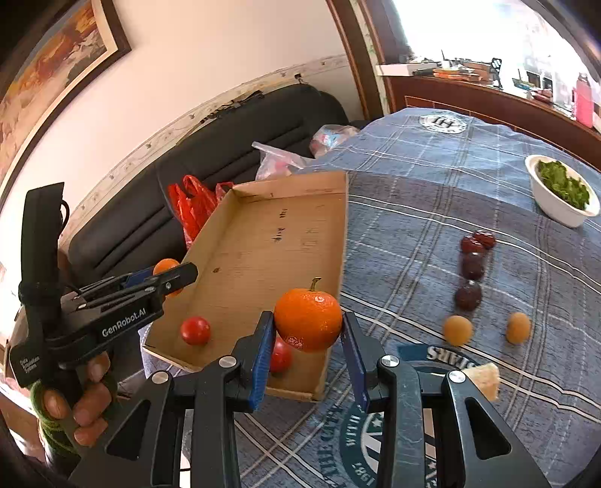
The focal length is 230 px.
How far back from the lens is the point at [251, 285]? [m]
It's about 0.269 meters away.
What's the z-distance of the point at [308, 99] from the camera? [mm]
About 1016 millimeters from the camera.
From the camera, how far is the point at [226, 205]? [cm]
Somewhere near 36.8 centimeters.
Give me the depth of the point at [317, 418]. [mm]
It's about 158 millimeters away.
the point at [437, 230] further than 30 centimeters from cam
No
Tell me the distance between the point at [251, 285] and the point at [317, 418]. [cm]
Best guess: 16.7 centimeters.
